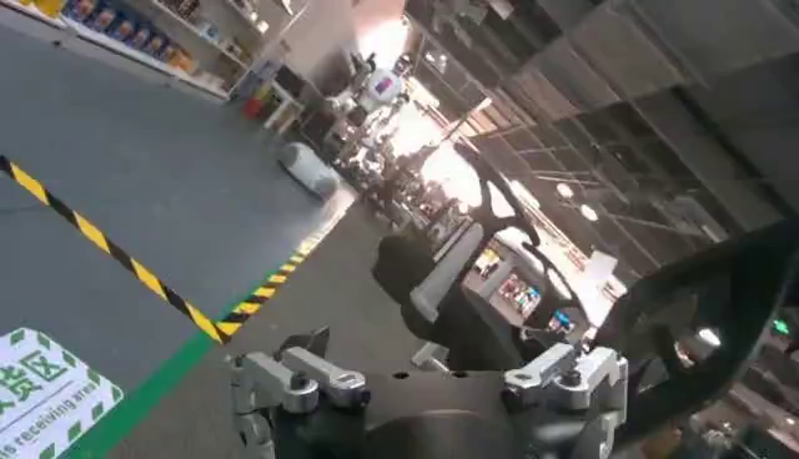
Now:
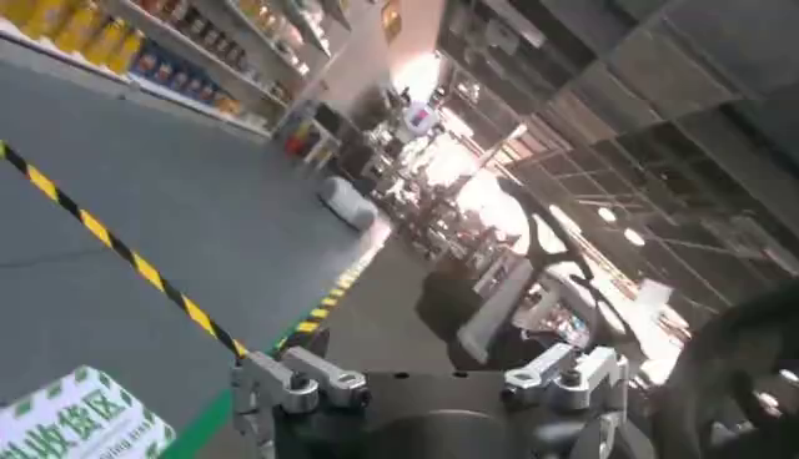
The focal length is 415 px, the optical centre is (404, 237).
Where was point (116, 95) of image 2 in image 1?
[50, 41]
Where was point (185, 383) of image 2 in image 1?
[134, 345]
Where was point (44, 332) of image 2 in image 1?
out of view
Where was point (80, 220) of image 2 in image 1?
[11, 175]
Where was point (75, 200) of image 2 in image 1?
[5, 154]
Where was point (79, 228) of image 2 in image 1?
[11, 185]
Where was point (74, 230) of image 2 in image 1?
[6, 187]
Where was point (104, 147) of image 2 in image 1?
[37, 98]
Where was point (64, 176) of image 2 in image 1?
out of view
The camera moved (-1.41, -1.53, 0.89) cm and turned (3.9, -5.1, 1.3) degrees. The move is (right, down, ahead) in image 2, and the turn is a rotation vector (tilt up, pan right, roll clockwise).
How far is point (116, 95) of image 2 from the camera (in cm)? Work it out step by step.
Match in image 1: (50, 41)
Lens distortion: small
With the camera's turn undone = (50, 41) rotated by (-3.9, 5.1, -1.3) degrees = (114, 93)
Disparity in x = 114 - 116 = -2 px, too small to triangulate
Depth: about 218.5 cm
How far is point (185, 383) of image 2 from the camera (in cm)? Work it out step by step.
Match in image 1: (134, 345)
Lens distortion: small
With the camera's turn undone = (134, 345) rotated by (-3.9, 5.1, -1.3) degrees = (182, 375)
Disparity in y = 375 - 383 = -8 px, too small to triangulate
Depth: about 92.6 cm
